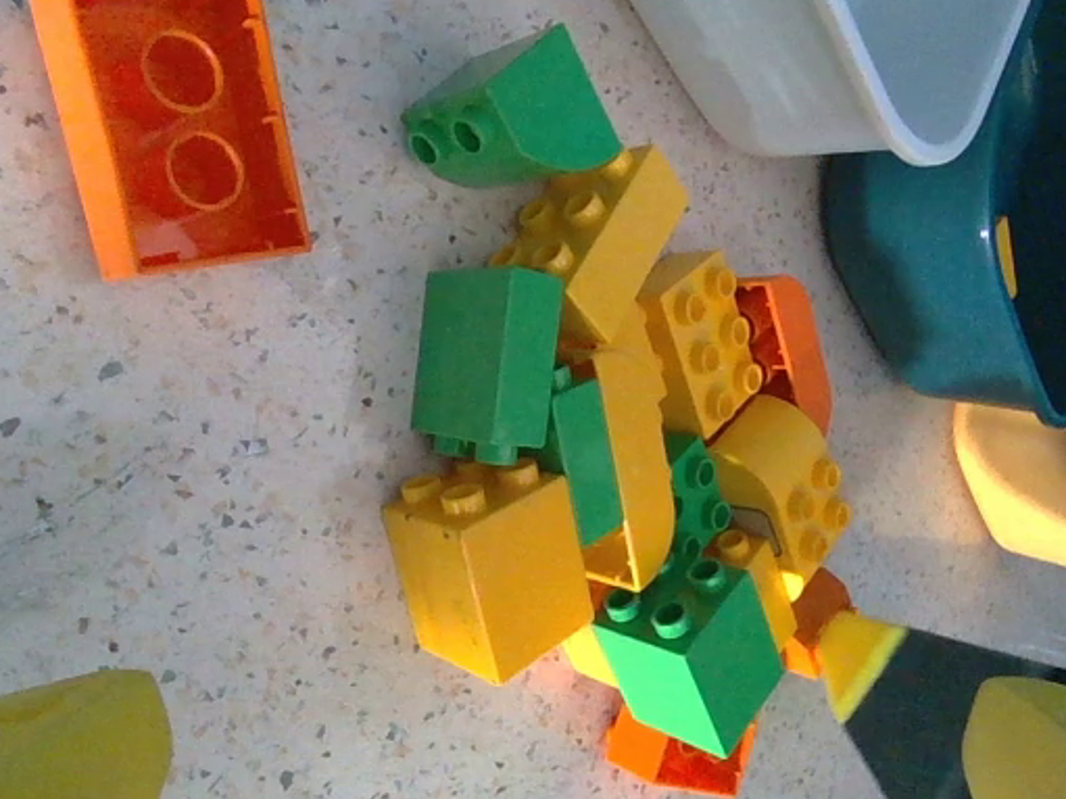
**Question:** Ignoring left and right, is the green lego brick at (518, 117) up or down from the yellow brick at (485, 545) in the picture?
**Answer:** Up.

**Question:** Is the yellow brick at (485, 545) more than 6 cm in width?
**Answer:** No.

